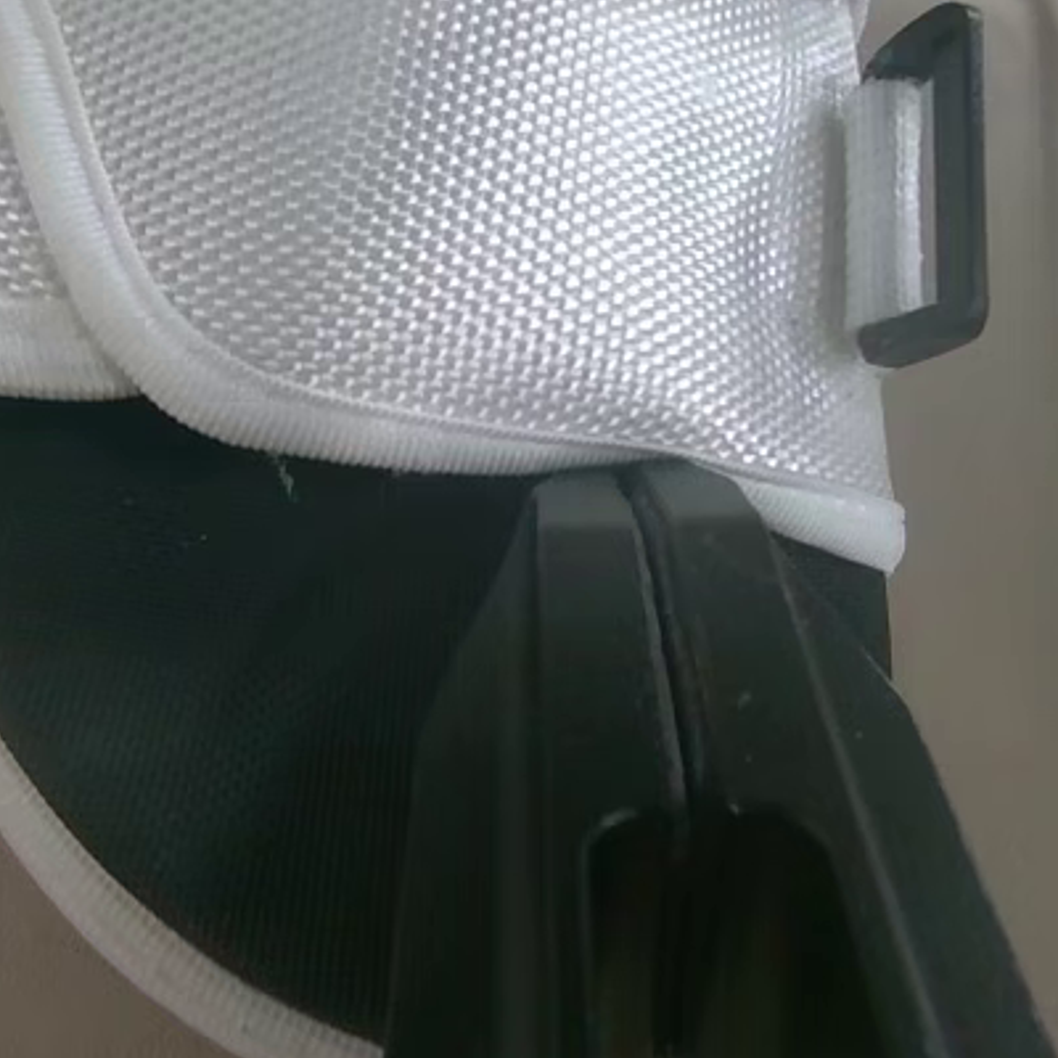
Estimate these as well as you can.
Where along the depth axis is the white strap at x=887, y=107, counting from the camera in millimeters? The camera sees the white strap at x=887, y=107 at a depth of 106 mm.
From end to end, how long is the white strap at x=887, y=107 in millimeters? At full length, the white strap at x=887, y=107 measures close to 25 mm.
